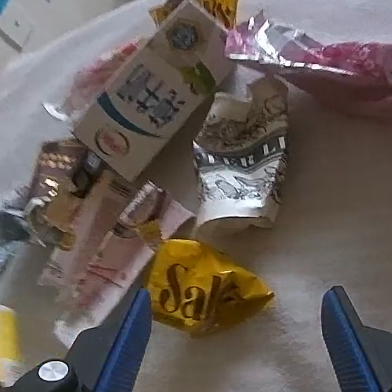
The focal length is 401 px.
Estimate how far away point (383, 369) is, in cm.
7.9
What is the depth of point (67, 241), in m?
0.23
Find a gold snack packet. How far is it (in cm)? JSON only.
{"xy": [201, 293], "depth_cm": 17.6}
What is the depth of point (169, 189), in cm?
25.2
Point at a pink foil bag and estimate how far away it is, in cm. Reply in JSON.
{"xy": [364, 78], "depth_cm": 19.0}
